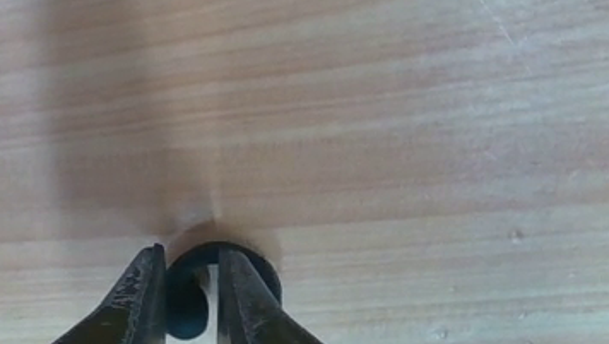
I'm trying to figure out if point <498, 151> or point <94, 331> is closer to the camera. Which?
Answer:
Point <94, 331>.
Distance of point <558, 271> from the lens?
Answer:
6.7 in.
Let me know the depth of point <365, 141>.
Answer:
6.0 in.
Length of the straight line joining point <365, 141> and point <498, 151>?
Answer:
1.1 in.
Camera distance of point <110, 175>?
Answer:
5.9 in.
